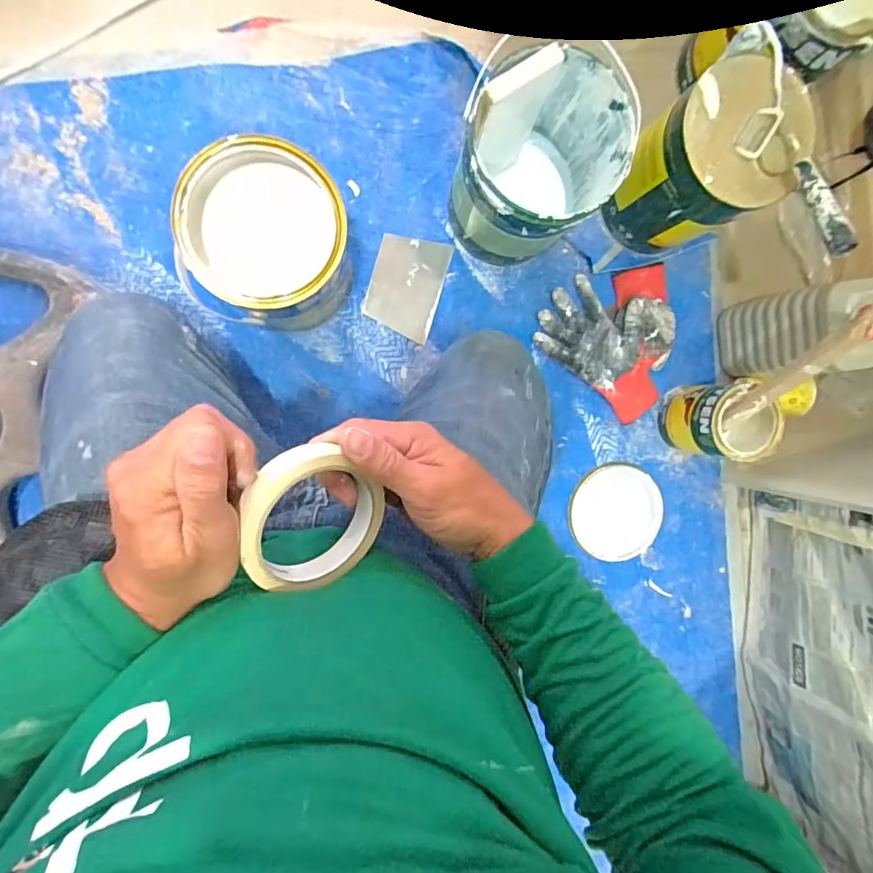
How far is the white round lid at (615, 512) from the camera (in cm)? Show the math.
Opposite edges: (615, 462), (615, 562)
True size ≈ 15.6 cm
Size in the image = 562 - 462 = 100 px
Focal length ≈ 500 px
Distance = focal length * true size / size in the image = 500 * 15.6 / 100 = 78.0 cm
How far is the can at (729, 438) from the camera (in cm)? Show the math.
Opposite edges: (659, 432), (784, 415)
True size ≈ 18.1 cm
Size in the image = sqrt((784 - 659)^2 + (432 - 415)^2) = 126 px
Distance = focal length * true size / size in the image = 500 * 18.1 / 126 = 71.8 cm
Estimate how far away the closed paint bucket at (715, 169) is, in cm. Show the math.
Opposite edges: (623, 246), (801, 81)
True size ≈ 31.4 cm
Size in the image = sqrt((801 - 623)^2 + (246 - 81)^2) = 243 px
Distance = focal length * true size / size in the image = 500 * 31.4 / 243 = 64.6 cm
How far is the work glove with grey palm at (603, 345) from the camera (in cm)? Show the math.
Opposite edges: (623, 272), (622, 424)
True size ≈ 22.4 cm
Size in the image = sqrt((623 - 622)^2 + (424 - 272)^2) = 152 px
Distance = focal length * true size / size in the image = 500 * 22.4 / 152 = 73.7 cm
